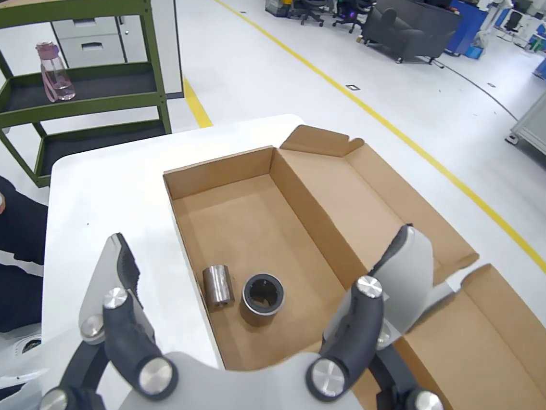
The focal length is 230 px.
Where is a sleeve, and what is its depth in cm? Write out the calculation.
Position in the image: (218, 286)
Edges: (214, 265), (220, 307)
Size in the image = √((220 − 214)² + (307 − 265)²) = 42 px
Actual size ≈ 5.6 cm
Depth = focal length × actual size / size in the image = 230 × 5.6 / 42 = 30.7 cm
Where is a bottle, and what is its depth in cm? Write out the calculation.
Position in the image: (54, 72)
Edges: (42, 77), (64, 68)
Size in the image = √((64 − 42)² + (77 − 68)²) = 24 px
Actual size ≈ 9.3 cm
Depth = focal length × actual size / size in the image = 230 × 9.3 / 24 = 89.1 cm
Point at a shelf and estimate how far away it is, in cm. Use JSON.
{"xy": [49, 7], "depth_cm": 59.8}
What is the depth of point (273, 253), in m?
0.377
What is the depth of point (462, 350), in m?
0.268
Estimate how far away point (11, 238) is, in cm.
50.3
